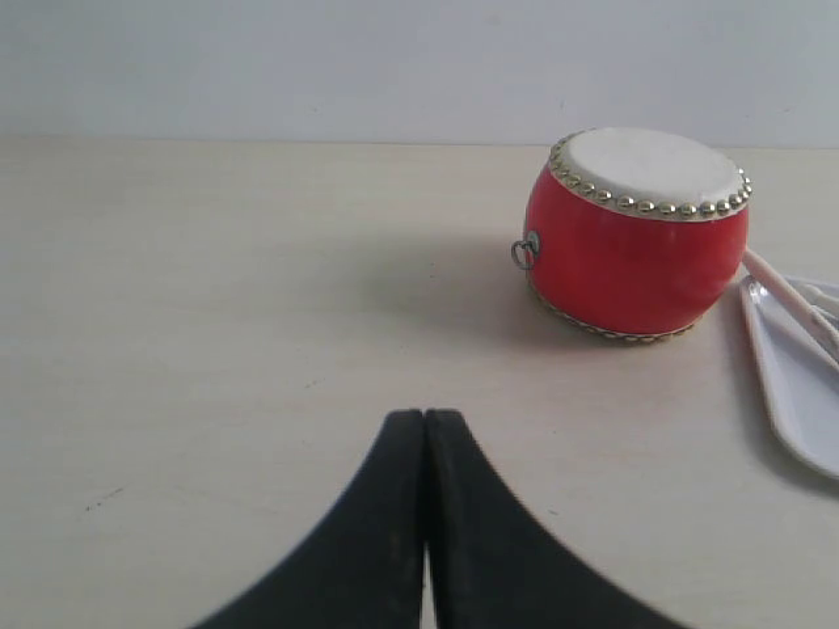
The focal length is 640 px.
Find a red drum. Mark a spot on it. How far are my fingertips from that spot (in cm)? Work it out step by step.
Where the fingertips would meet: at (426, 457), depth ≈ 12.0 cm
Red drum: at (631, 248), depth ≈ 37.7 cm
Forward = object depth - fingertip depth = 37.7 - 12.0 = 25.7 cm
Right of the fingertips ≈ 12.3 cm
Down from the fingertips ≈ -5.3 cm
Distance = √(forward² + right² + down²) = √(25.7² + 12.3² + (-5.3)²) = 29.0 cm
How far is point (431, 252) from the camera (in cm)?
50.6
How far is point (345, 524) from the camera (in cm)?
7.9
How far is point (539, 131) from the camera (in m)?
0.690
